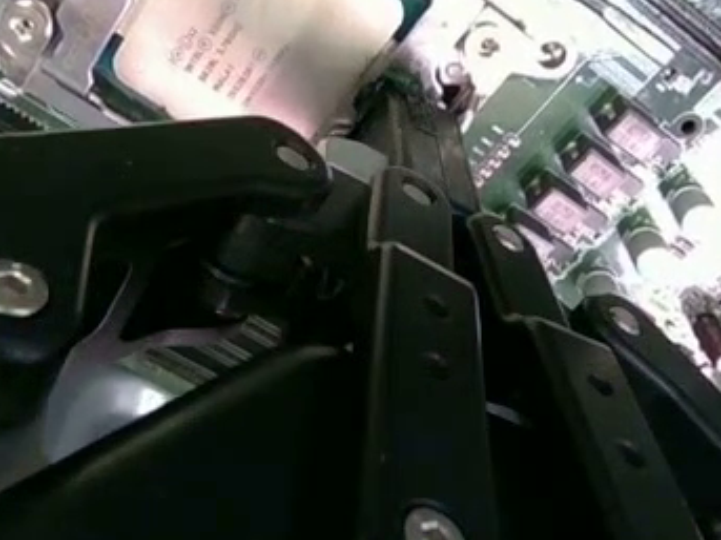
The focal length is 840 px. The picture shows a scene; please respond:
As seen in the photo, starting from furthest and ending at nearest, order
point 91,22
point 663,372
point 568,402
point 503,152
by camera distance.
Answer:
point 503,152
point 91,22
point 663,372
point 568,402

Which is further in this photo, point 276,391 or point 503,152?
point 503,152

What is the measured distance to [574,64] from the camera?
15.5 centimetres

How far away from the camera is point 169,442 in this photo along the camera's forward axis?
0.07 meters

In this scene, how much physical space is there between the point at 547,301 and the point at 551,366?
21 millimetres

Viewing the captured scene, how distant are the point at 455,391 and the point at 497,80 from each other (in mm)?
88

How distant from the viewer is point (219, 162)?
0.10 meters

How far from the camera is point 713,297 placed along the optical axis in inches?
7.39

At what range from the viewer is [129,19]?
0.14 meters

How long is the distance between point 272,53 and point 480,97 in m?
0.04

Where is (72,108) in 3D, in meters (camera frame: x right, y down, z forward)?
(-0.057, -0.032, 0.161)

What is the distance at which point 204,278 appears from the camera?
0.358ft

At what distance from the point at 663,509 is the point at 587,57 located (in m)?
0.10

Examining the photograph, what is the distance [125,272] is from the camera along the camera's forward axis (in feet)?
0.32

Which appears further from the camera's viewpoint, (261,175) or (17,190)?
(261,175)

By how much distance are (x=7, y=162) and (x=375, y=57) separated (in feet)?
0.26

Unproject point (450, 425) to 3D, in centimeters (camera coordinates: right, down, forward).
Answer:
(0.8, 1.4, 7.8)

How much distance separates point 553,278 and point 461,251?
6.8 centimetres

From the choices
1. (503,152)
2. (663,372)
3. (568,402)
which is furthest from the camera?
(503,152)

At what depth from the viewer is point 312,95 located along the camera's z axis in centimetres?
15.2

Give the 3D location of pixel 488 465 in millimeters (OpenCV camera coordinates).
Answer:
(11, 17, 76)

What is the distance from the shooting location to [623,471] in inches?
3.26

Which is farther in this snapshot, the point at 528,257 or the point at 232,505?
the point at 528,257
